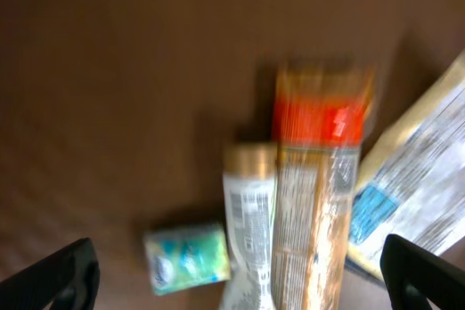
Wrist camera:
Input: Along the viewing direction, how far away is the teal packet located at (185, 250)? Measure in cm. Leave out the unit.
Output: 27.1
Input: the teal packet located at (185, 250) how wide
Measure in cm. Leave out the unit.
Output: 7.4
